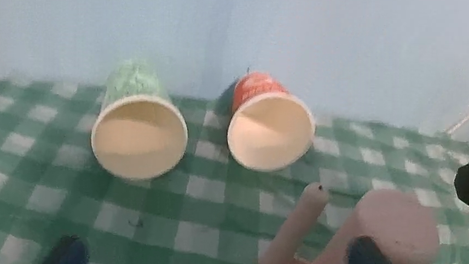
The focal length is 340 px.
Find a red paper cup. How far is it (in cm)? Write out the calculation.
Position in the image: (270, 132)
Edge pixels: (231, 117), (314, 130)
Span in the image = √((314 − 231)² + (130 − 117)²) = 84 px
Physical span ≈ 8.6 cm
Depth = focal length × physical span / span in the image = 340 × 8.6 / 84 = 34.8 cm
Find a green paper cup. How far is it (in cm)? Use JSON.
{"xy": [139, 132], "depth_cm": 32.9}
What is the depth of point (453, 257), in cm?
28.6
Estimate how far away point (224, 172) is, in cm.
34.3
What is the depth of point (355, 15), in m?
0.38
